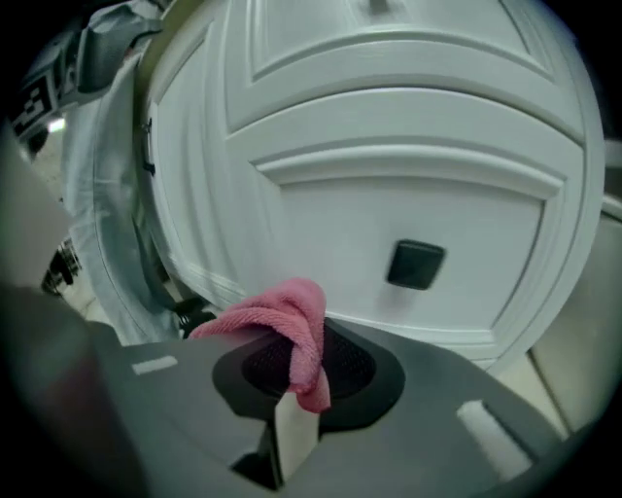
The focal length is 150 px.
How far away from the viewer does pixel (216, 235) sit (mm)?
Answer:
172
Range to the cloth seen at (291, 327) (mm)?
Answer:
86
Compute the norm of the vector from pixel (236, 266) to pixel (183, 211). Use mm.
Answer:
142
